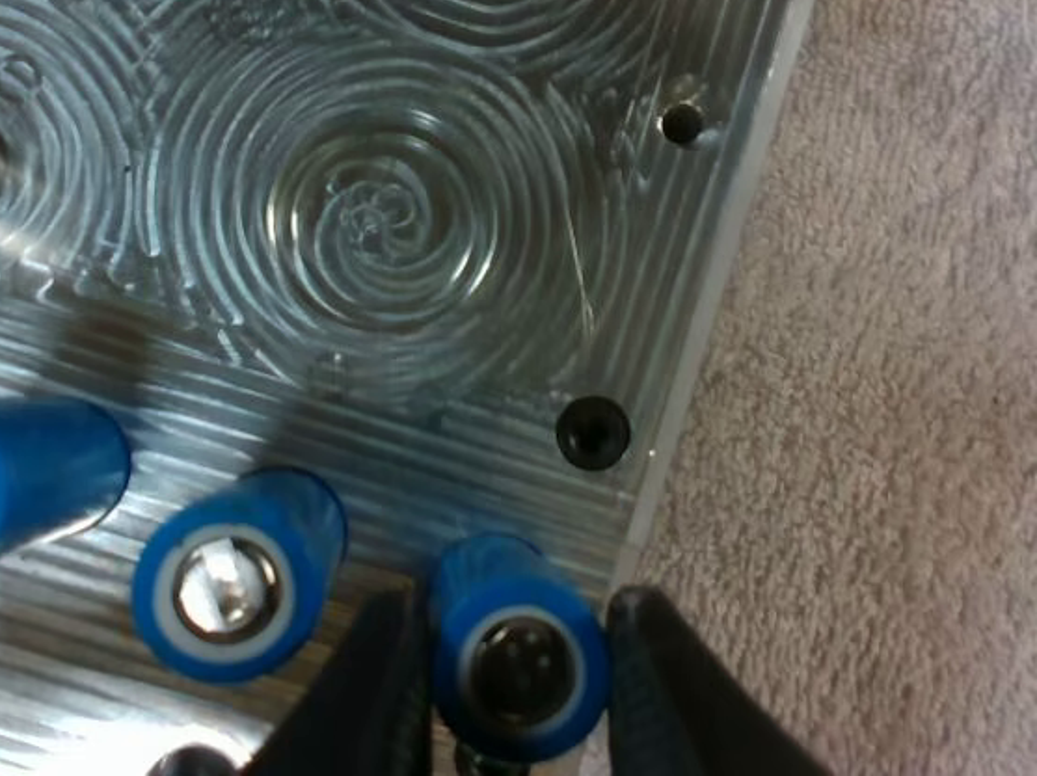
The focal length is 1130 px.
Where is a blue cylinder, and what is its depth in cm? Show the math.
Position in the image: (492, 581)
Opposite edges: (433, 651), (605, 645)
Span in the image = sqrt((605 - 433)**2 + (651 - 645)**2) = 172 px
Actual span ~ 1.5 cm
Distance from the camera = focal length * actual span / span in the image = 1130 * 1.5 / 172 = 9.9 cm
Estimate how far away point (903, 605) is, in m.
0.213
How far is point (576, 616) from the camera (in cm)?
10.0
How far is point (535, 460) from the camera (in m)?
0.156
